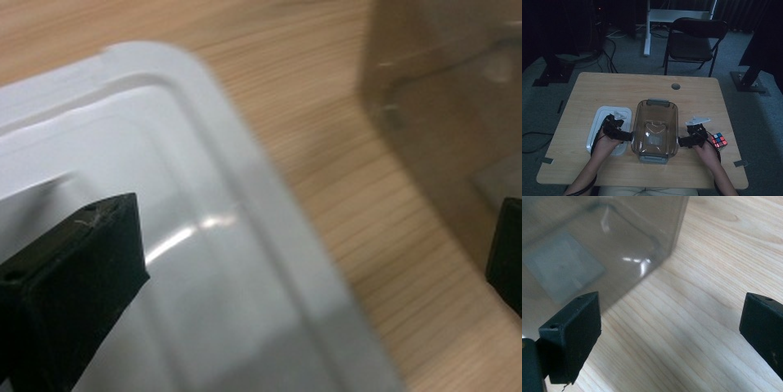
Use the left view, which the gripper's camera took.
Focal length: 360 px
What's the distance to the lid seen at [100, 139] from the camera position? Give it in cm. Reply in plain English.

From the viewpoint of this photo, the lid seen at [100, 139] is 16.1 centimetres away.

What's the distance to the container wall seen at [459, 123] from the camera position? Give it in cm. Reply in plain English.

From the viewpoint of this photo, the container wall seen at [459, 123] is 16.5 centimetres away.

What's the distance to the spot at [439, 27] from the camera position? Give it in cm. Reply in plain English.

From the viewpoint of this photo, the spot at [439, 27] is 19.2 centimetres away.

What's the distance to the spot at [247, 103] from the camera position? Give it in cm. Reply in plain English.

From the viewpoint of this photo, the spot at [247, 103] is 17.0 centimetres away.

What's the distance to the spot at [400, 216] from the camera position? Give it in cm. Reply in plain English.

From the viewpoint of this photo, the spot at [400, 216] is 14.5 centimetres away.

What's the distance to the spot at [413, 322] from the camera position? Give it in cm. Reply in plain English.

From the viewpoint of this photo, the spot at [413, 322] is 12.8 centimetres away.

